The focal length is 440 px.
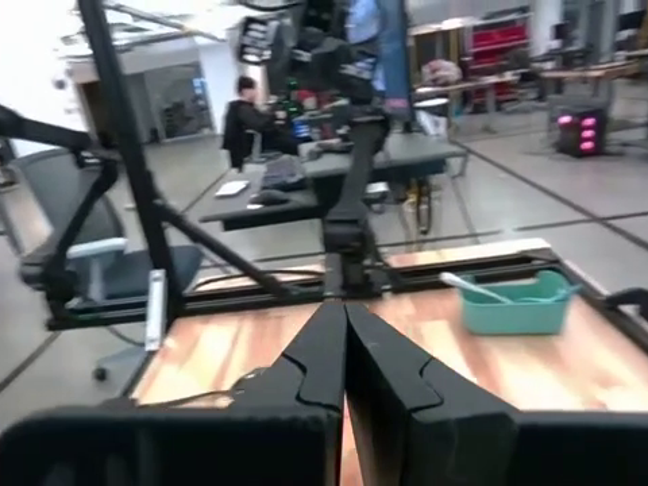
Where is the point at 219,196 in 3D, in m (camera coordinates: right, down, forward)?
(-0.355, -0.158, 1.471)

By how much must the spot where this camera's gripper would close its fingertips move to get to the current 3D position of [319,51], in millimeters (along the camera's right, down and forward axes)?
(-12, -249, 417)

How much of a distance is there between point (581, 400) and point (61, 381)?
91.63 inches

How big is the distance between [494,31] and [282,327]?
607.5 centimetres

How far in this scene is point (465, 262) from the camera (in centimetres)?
89.0

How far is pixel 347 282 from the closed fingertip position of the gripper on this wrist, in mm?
733

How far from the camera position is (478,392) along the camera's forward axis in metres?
0.064

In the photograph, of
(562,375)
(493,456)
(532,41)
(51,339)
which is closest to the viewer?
(493,456)

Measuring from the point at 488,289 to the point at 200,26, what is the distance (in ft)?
17.092

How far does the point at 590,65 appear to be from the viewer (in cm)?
502.6

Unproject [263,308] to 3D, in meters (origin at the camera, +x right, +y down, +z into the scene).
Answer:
(-0.118, 0.127, 0.850)

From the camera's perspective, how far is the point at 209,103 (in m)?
5.128

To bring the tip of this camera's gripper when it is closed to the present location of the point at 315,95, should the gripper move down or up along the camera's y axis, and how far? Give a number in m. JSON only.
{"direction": "up", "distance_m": 0.216}

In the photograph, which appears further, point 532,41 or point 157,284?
point 532,41

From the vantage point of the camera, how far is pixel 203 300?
0.890 m

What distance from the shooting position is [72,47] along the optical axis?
3.867 m

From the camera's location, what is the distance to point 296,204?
1264 mm

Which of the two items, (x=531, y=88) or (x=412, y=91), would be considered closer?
(x=412, y=91)

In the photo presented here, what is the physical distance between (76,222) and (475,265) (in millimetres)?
848

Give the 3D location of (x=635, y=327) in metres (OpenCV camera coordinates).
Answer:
(0.438, 0.119, 0.632)

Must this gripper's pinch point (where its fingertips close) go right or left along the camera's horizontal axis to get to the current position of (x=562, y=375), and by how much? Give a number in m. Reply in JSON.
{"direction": "right", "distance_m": 0.301}

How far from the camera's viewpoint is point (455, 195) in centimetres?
411.1

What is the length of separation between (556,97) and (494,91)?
1031mm

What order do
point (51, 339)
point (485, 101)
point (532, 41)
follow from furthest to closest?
point (485, 101), point (532, 41), point (51, 339)

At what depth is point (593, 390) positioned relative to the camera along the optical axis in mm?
544

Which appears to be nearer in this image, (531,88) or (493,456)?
(493,456)

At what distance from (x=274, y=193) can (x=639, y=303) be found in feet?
2.999
